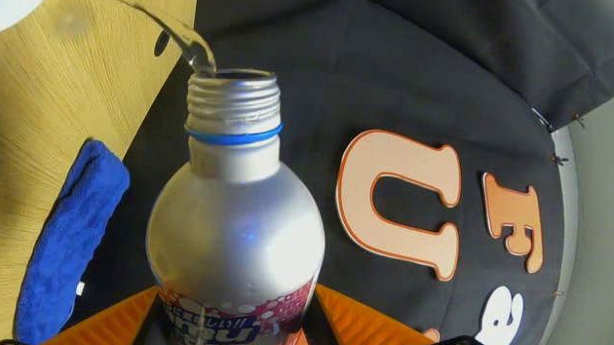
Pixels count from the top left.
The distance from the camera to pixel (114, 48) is 12 inches.
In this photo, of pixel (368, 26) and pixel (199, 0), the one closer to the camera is pixel (199, 0).
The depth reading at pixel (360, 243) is 21 inches.
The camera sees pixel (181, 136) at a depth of 20 inches.
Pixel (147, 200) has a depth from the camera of 18 inches.
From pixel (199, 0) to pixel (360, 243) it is 27 inches.
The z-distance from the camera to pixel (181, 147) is 20 inches.
